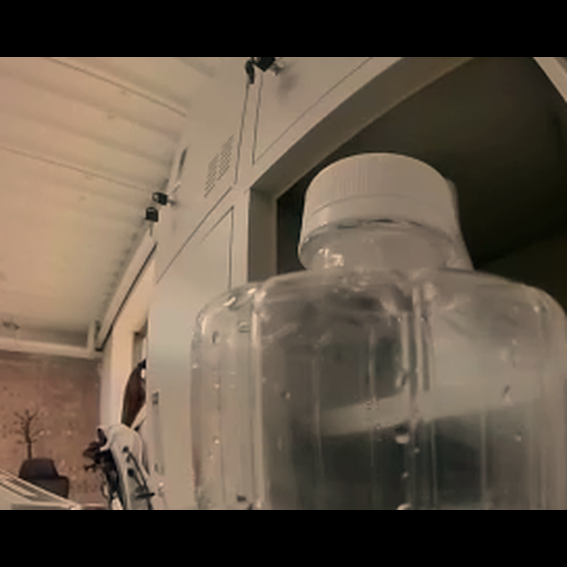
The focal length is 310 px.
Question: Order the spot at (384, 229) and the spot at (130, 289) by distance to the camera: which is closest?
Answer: spot at (384, 229)

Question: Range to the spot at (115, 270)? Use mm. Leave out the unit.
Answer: 3321

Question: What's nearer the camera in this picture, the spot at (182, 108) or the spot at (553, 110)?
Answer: spot at (553, 110)

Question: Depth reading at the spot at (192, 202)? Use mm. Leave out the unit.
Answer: 467

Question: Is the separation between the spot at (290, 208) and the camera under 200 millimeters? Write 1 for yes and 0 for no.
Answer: 0

